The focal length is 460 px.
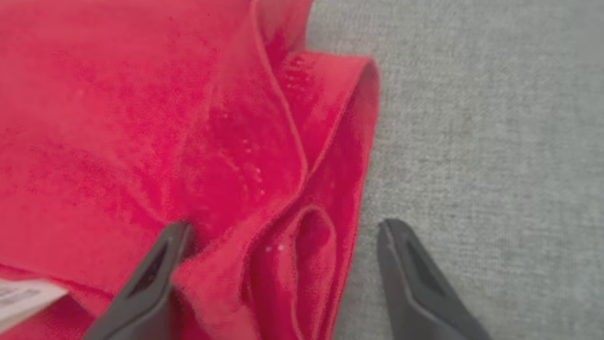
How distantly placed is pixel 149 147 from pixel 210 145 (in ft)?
0.060

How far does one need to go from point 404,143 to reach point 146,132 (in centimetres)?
6.4

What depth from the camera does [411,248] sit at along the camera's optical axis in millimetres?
93

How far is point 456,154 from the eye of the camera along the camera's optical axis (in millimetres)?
108

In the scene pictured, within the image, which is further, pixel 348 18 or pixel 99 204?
pixel 348 18

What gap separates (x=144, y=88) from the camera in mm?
121

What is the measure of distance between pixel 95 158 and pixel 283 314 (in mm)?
63

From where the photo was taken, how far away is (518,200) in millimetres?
101

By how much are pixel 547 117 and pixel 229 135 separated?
0.074 meters

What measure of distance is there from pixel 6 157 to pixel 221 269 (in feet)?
0.241

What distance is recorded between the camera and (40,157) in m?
0.117

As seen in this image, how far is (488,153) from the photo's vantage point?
10.7 centimetres

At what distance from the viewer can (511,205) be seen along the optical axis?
101 mm

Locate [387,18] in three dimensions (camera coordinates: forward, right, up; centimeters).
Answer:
(12.8, 2.3, 4.1)

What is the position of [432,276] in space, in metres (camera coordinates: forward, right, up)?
(0.087, 0.025, -0.020)

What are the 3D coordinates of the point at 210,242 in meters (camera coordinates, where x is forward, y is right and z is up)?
(0.102, -0.021, -0.016)

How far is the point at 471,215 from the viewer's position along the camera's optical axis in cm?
10.2

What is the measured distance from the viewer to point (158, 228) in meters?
0.105

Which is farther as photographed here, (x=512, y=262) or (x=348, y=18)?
(x=348, y=18)

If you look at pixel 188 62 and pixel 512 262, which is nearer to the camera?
pixel 512 262

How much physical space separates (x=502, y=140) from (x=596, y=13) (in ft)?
0.145
